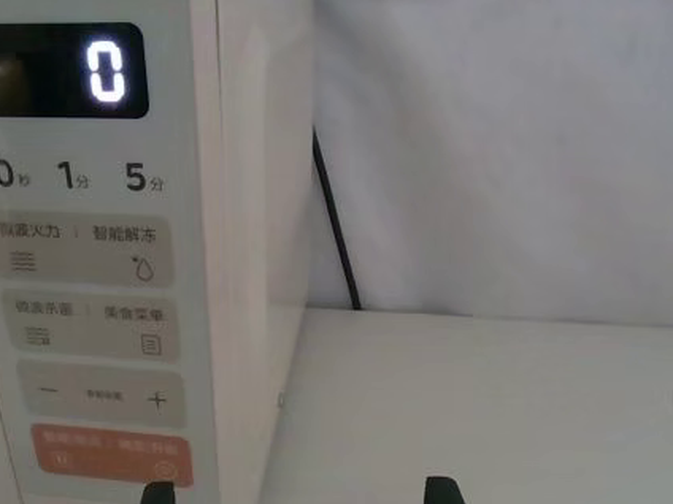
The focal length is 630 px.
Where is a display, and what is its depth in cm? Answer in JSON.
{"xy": [24, 70], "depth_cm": 16.2}
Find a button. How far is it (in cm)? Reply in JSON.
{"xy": [73, 450], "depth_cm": 21.8}
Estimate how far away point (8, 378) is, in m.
0.208
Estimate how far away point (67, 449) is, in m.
0.218
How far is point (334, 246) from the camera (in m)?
0.481
